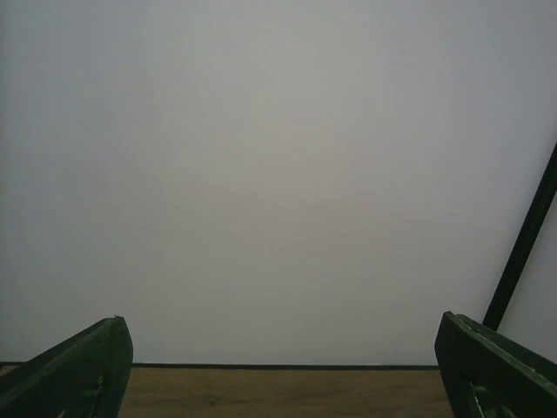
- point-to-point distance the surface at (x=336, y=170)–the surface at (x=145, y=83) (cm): 39.8
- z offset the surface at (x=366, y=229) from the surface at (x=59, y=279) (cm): 14.4
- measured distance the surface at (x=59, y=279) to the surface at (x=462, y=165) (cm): 89.5
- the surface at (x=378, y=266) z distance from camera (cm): 81.9
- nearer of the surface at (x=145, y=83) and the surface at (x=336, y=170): surface at (x=145, y=83)
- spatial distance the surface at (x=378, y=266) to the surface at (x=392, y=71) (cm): 43.6
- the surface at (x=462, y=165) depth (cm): 79.9
